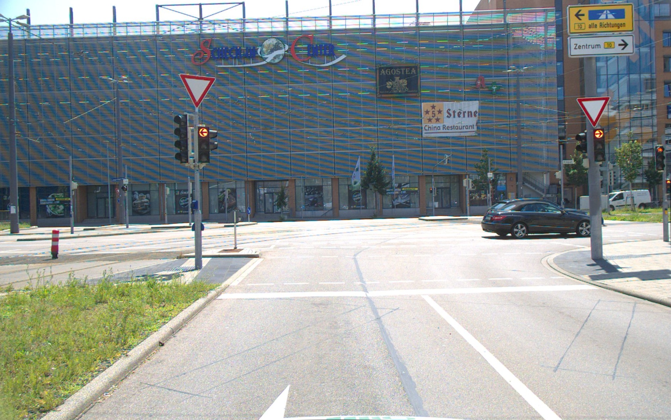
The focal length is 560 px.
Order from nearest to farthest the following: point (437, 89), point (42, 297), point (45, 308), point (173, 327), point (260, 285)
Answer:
point (173, 327) → point (45, 308) → point (42, 297) → point (260, 285) → point (437, 89)

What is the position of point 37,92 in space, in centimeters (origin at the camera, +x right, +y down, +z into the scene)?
(-3728, -1336, 6928)

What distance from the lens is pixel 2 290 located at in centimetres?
1004

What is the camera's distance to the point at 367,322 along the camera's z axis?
7.48 metres

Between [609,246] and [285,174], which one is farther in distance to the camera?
[285,174]

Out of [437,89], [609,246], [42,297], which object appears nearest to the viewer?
[42,297]

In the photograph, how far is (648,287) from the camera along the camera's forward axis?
9.77 meters

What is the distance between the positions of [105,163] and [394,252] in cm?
6110

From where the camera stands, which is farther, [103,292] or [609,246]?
[609,246]

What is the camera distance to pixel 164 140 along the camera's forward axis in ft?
227

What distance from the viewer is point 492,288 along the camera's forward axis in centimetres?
1034

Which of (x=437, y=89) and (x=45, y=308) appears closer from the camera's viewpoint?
(x=45, y=308)

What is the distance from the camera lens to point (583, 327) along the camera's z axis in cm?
705

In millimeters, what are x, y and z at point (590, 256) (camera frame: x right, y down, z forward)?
(6675, 1253, 15071)

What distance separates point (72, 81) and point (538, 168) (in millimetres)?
58028

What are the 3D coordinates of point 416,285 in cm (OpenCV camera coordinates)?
(142, 141, 1064)

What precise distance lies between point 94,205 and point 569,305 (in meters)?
72.4

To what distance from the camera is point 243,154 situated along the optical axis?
6918 cm

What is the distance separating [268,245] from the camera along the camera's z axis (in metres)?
20.2

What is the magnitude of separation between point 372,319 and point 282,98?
63429 millimetres

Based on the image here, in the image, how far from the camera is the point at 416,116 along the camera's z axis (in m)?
69.0

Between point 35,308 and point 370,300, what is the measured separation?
4988mm

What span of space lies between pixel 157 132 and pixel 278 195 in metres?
20.2
